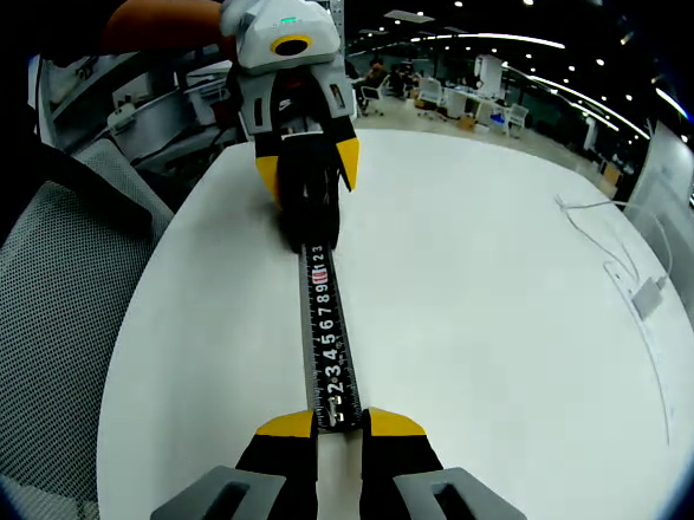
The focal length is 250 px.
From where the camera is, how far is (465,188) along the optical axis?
30.4 cm

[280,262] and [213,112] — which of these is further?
[213,112]

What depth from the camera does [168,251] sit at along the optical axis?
220 mm

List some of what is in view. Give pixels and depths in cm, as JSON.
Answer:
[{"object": "blade", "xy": [324, 342], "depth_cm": 14.0}]

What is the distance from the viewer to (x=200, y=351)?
14.2 centimetres

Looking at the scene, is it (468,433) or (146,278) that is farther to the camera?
(146,278)

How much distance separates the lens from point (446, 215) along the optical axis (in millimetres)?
251

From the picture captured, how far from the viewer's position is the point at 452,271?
0.633 ft

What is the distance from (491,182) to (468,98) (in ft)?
13.571

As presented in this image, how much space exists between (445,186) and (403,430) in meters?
0.300

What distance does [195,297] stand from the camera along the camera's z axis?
6.93 inches

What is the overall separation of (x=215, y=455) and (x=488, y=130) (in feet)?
14.983

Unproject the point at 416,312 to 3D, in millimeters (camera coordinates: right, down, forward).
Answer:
(48, 35, 164)

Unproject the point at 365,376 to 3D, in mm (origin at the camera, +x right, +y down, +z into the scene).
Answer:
(11, 66, 132)

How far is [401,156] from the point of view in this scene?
0.374m

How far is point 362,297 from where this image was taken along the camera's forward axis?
173 millimetres

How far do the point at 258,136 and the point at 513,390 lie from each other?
281 mm

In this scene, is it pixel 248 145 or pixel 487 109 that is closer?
pixel 248 145
